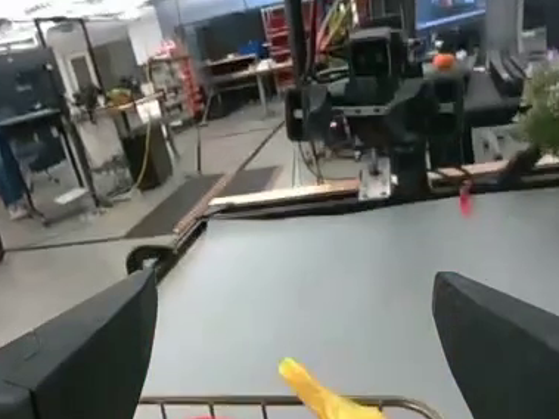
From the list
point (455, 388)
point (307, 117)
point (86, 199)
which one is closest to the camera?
point (455, 388)

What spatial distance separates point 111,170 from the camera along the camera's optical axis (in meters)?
4.88

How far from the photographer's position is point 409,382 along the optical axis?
0.41 meters

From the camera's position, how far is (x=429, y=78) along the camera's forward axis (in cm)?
50.3

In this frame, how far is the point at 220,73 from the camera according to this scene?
5.64m

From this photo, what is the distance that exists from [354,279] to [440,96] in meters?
0.23

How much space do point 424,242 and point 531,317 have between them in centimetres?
59.3

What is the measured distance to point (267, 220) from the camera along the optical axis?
85.2cm

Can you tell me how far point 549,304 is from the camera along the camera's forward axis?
0.48 metres

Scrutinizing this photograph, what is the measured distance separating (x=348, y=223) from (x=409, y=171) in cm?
14.1

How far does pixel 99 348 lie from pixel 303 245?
64.7 cm

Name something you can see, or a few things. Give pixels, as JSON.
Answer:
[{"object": "table", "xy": [28, 118]}]

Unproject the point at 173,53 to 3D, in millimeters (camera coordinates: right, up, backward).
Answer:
(-1240, 1810, -5490)

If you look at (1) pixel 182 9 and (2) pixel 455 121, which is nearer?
(2) pixel 455 121

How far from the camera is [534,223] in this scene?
26.08 inches

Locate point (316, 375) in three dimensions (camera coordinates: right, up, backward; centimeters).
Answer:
(3.3, -15.2, -44.0)

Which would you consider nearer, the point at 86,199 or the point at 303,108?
the point at 303,108

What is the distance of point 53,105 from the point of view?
444.1 cm
